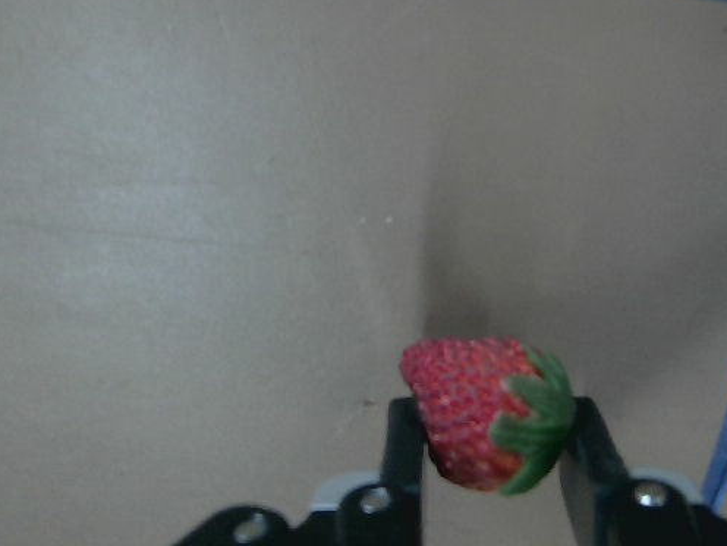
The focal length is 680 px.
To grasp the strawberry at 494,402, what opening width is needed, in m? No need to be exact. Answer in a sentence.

Measured across, the strawberry at 494,402 comes to 0.03 m.

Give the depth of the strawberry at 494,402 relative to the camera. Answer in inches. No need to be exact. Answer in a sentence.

Seen from the camera, the strawberry at 494,402 lies at a depth of 5 in.

